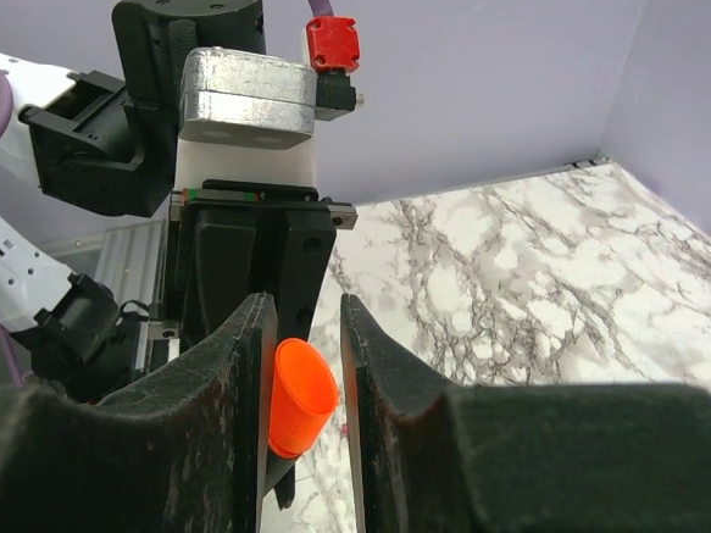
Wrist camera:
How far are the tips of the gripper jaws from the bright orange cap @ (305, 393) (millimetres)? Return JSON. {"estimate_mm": 26}
